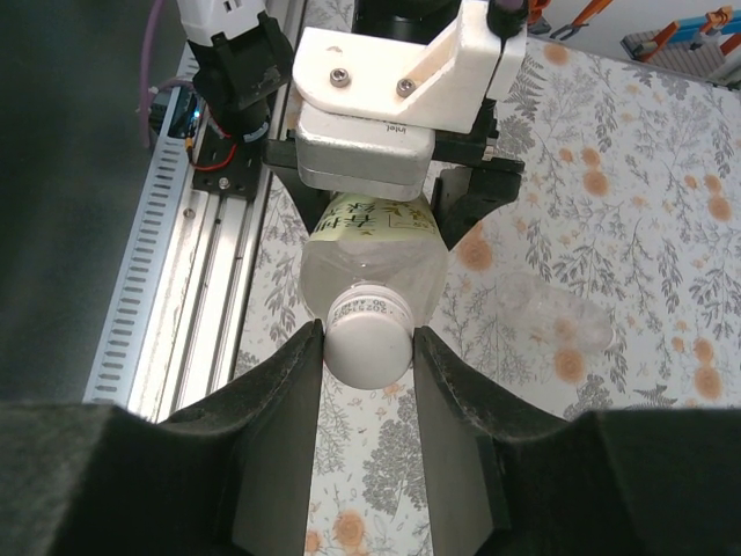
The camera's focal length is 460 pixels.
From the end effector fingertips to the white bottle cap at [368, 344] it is 0.5 cm.
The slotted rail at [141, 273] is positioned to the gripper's left.
